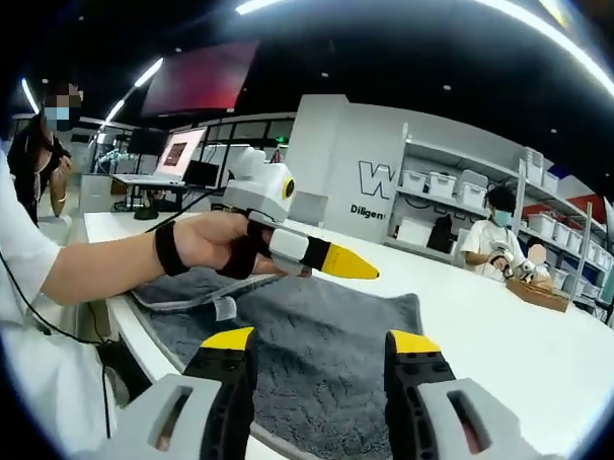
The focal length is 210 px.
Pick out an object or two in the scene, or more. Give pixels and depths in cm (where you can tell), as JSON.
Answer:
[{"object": "white table", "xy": [507, 352]}, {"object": "small tag", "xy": [223, 308], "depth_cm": 22.4}, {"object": "dark grey towel", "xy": [319, 311], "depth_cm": 29.8}]

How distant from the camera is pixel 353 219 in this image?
290.4 cm

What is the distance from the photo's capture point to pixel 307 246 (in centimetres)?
19.2

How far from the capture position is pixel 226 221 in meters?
0.213

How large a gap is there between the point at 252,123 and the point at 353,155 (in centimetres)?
256.5

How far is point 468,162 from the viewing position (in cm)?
179.8

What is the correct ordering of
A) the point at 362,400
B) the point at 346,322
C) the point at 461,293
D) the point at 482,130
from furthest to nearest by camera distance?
the point at 482,130
the point at 461,293
the point at 346,322
the point at 362,400

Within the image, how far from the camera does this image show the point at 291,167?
2.972 meters

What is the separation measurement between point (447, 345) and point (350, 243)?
0.772m

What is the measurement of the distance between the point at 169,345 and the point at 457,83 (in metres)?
2.956

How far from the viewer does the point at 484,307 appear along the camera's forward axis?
0.404 metres

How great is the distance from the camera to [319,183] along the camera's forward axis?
2832mm

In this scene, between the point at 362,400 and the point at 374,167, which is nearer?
the point at 362,400

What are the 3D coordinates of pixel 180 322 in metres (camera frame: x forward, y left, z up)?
(0.190, 0.139, -0.100)

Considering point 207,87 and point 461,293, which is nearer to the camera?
point 461,293

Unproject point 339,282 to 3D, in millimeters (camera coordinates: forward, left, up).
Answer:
(448, -70, -112)

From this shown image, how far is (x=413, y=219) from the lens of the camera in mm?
2413

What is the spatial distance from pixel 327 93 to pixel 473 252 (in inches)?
115.72
